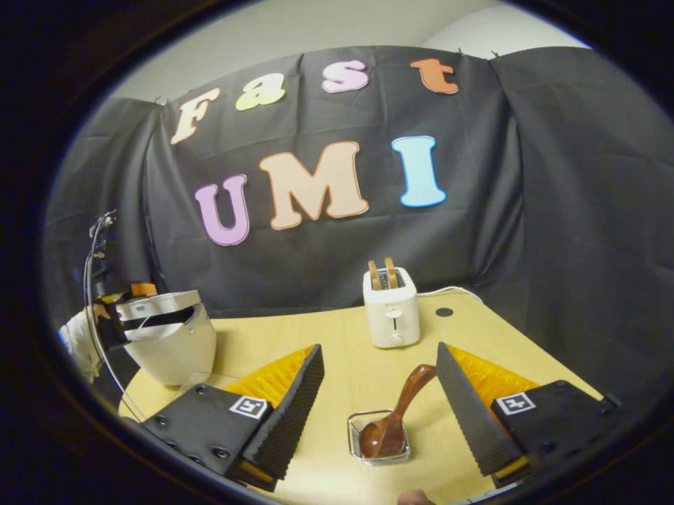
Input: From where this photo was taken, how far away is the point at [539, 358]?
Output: about 29.8 cm
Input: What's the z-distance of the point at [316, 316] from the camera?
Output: about 75.4 cm
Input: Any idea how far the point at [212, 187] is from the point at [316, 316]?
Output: about 72.4 cm
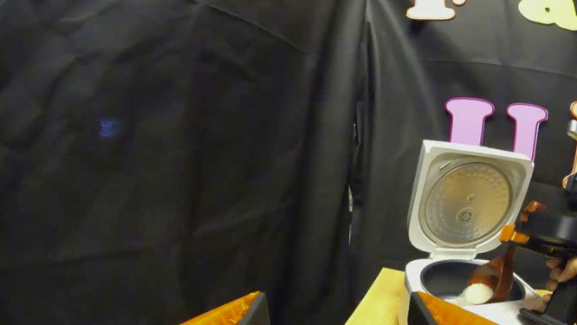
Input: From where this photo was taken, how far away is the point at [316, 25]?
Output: about 61.5 cm
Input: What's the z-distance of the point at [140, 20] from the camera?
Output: about 28.5 cm
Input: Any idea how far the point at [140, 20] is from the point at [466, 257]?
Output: about 72.4 cm
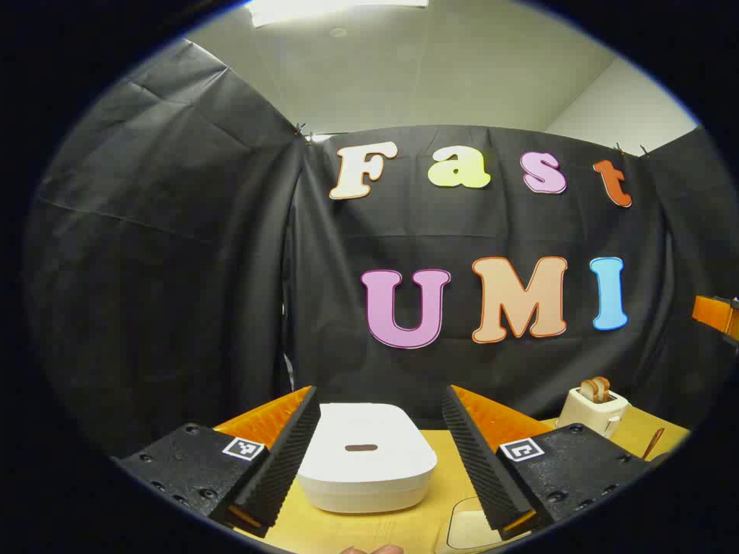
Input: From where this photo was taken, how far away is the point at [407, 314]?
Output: about 80.4 cm
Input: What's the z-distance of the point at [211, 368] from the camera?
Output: about 51.7 cm
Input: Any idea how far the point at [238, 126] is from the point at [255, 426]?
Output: about 91.5 cm
